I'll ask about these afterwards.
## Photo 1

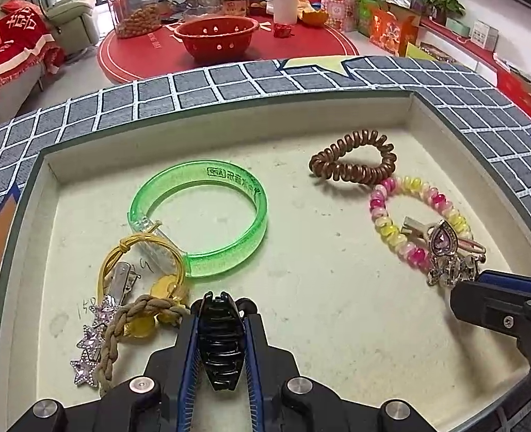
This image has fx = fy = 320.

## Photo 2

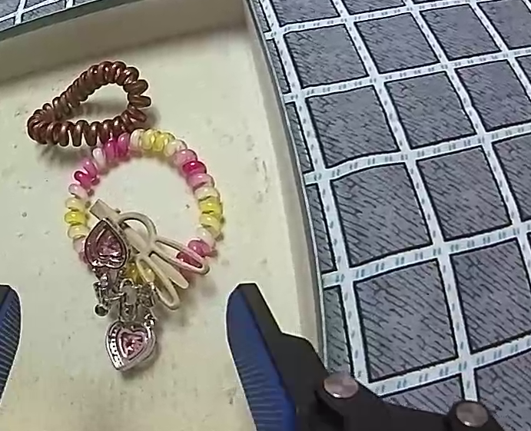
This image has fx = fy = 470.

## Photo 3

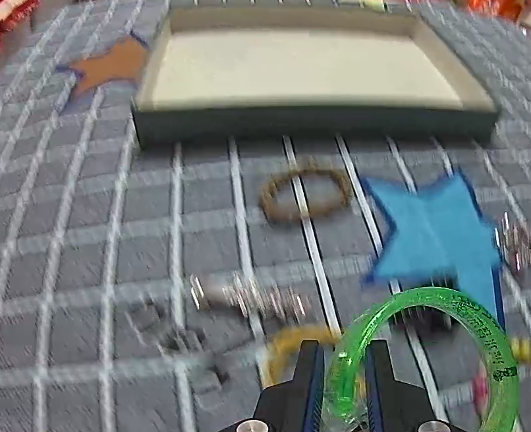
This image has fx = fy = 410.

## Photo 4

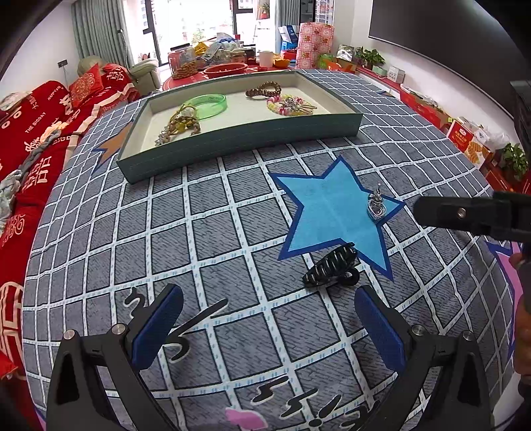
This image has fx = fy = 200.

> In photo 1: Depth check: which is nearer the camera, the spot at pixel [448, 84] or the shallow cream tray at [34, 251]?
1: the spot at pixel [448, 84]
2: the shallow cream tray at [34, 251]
2: the shallow cream tray at [34, 251]
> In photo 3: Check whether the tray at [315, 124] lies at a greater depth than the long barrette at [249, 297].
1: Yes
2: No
1: Yes
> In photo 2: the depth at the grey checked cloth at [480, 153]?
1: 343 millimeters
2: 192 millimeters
2: 192 millimeters
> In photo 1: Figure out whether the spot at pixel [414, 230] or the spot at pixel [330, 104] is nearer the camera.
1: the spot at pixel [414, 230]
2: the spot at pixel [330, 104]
1: the spot at pixel [414, 230]
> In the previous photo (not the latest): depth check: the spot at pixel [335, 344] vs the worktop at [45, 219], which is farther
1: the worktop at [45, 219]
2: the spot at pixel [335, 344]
1: the worktop at [45, 219]
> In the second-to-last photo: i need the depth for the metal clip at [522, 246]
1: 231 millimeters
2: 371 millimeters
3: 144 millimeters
1: 231 millimeters
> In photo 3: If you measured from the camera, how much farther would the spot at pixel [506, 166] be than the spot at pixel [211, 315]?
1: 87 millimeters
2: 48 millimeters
1: 87 millimeters
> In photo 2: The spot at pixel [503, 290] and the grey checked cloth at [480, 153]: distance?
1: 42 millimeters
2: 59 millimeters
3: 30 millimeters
2: 59 millimeters
